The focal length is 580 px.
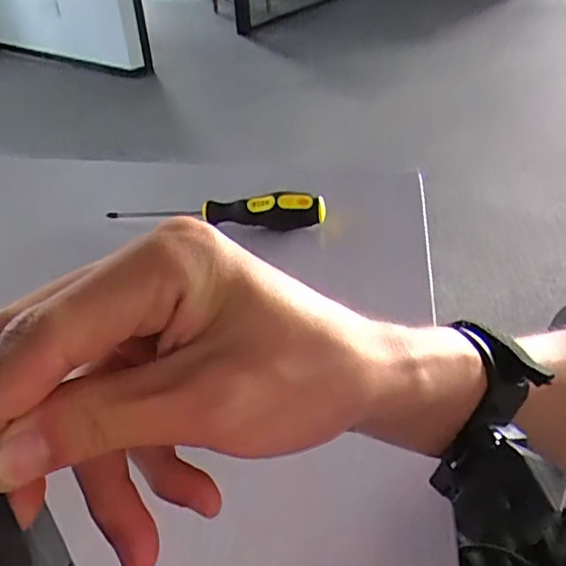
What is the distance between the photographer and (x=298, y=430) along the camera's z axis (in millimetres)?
168

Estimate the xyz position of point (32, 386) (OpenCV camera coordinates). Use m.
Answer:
(-0.058, 0.024, 0.134)

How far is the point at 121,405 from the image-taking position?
14.7 cm

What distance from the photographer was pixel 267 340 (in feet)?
0.525

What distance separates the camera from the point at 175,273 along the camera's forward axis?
0.150 m

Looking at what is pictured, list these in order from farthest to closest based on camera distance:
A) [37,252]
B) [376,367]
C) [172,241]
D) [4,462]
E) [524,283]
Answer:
[524,283]
[37,252]
[376,367]
[172,241]
[4,462]

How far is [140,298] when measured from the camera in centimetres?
14.6

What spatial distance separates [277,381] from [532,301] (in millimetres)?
1572

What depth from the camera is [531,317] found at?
1.530 m

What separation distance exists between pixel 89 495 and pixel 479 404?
0.522 ft

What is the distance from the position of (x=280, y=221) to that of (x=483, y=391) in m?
0.306

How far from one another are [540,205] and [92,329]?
84.74 inches

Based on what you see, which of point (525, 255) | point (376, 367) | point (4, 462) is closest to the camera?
point (4, 462)

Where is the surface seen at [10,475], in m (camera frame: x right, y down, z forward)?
(-0.062, 0.044, 0.133)

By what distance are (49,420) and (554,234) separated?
2.138m

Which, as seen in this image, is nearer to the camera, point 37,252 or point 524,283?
point 37,252

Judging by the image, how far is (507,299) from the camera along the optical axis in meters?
1.590

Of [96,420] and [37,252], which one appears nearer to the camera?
[96,420]

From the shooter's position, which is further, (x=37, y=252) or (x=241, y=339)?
(x=37, y=252)

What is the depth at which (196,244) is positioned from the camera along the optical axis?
0.516 ft

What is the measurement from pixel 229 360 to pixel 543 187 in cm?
219.8

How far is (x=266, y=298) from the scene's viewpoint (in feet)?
0.537

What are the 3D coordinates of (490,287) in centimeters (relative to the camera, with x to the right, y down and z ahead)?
(63.6, 1.2, 177.5)
